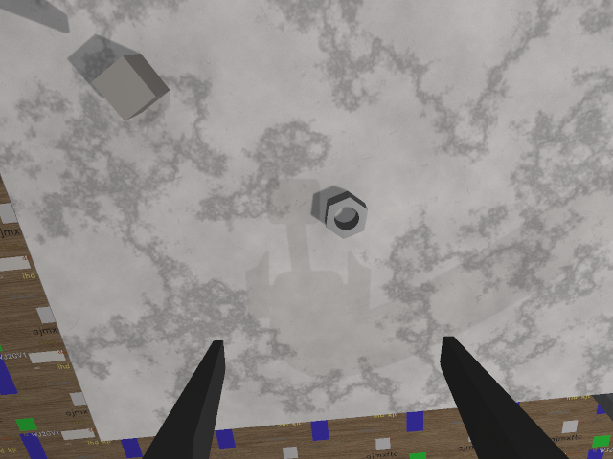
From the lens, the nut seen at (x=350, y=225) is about 38.5cm away.
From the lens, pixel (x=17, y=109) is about 34.9cm away.
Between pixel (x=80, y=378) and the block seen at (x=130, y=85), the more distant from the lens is pixel (x=80, y=378).
